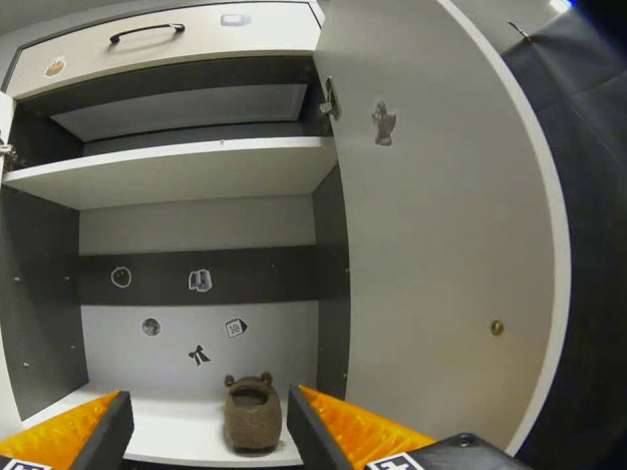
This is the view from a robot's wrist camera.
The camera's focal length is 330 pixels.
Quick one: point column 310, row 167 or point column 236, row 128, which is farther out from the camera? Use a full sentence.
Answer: Comparing point column 236, row 128 with point column 310, row 167, the object at greater depth is point column 236, row 128.
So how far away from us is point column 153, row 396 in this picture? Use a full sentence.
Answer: The distance between the lens and point column 153, row 396 is 0.497 meters.
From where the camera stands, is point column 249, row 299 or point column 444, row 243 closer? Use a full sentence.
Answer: Between point column 249, row 299 and point column 444, row 243, the one more in the foreground is point column 444, row 243.
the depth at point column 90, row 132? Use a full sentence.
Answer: The distance between the lens and point column 90, row 132 is 0.521 meters.
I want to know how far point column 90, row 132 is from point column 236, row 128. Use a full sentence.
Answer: Measured in 3D, the distance from point column 90, row 132 to point column 236, row 128 is 0.318 meters.
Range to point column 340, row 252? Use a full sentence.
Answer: The estimated depth of point column 340, row 252 from the camera is 0.464 meters.
